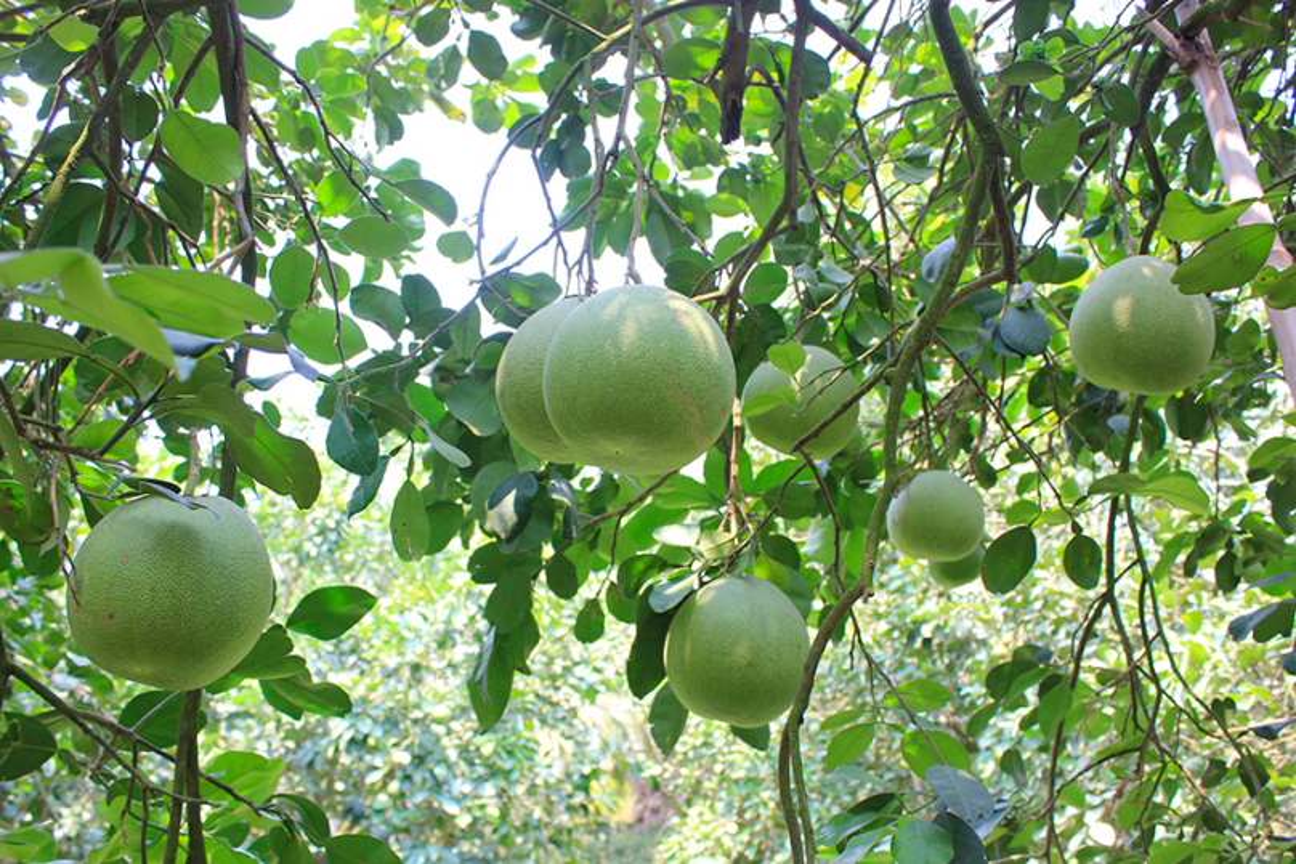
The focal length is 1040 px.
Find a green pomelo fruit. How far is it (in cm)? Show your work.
Position in the image: (170, 592)
Edge pixels: (72, 632), (267, 553)
Size in pixels = sqrt((267 - 72)**2 + (632 - 553)**2) = 210 px
Actual size ~ 15.6 cm
Depth = focal length * actual size / size in pixels = 1040 * 15.6 / 210 = 77.3 cm
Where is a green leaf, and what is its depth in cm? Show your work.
Position in the image: (193, 300)
Edge pixels: (108, 279), (273, 318)
Size in pixels = sqrt((273 - 108)**2 + (318 - 279)**2) = 170 px
Actual size ~ 9.0 cm
Depth = focal length * actual size / size in pixels = 1040 * 9.0 / 170 = 55.1 cm
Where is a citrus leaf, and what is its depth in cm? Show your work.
Position in the image: (1226, 260)
Edge pixels: (1179, 286), (1277, 230)
Size in pixels = sqrt((1277 - 1179)**2 + (286 - 230)**2) = 113 px
Actual size ~ 8.8 cm
Depth = focal length * actual size / size in pixels = 1040 * 8.8 / 113 = 81.0 cm
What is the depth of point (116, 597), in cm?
76.0
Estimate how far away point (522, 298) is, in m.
1.081
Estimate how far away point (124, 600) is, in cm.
76.0
